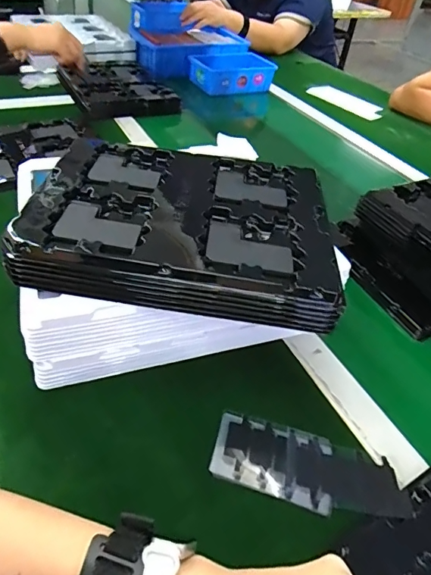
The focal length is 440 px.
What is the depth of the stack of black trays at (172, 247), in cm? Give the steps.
Opposite edges: (5, 228), (342, 281)
Real span ~ 36.1 cm
Apparent span = sqrt((342 - 5)**2 + (281 - 228)**2) = 341 px
Distance from the camera = focal length * real span / apparent span = 440 * 36.1 / 341 = 46.6 cm
